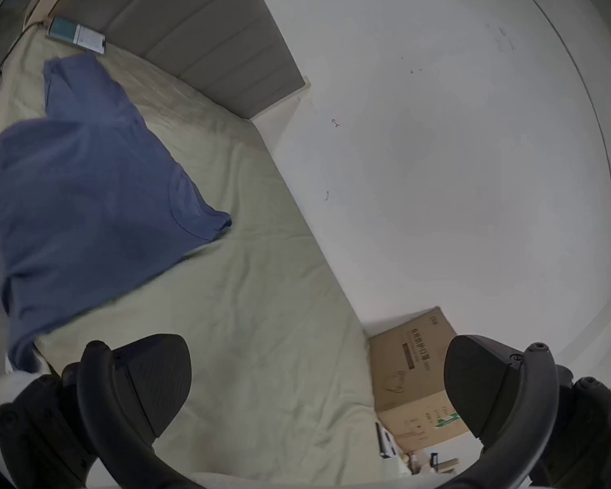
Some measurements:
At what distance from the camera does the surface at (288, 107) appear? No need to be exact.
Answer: 111 cm
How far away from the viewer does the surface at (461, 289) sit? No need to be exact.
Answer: 120 cm
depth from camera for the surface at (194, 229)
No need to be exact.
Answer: 40 cm
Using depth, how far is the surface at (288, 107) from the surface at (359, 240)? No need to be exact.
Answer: 84 cm
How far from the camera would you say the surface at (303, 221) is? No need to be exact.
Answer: 118 cm
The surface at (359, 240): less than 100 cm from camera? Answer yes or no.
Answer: no
